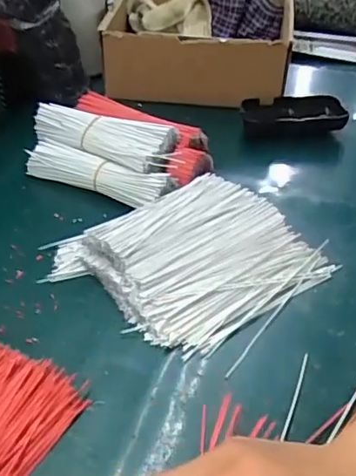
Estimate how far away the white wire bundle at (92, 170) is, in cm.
50.8
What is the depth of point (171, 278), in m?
0.404
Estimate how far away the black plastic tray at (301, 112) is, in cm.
57.6
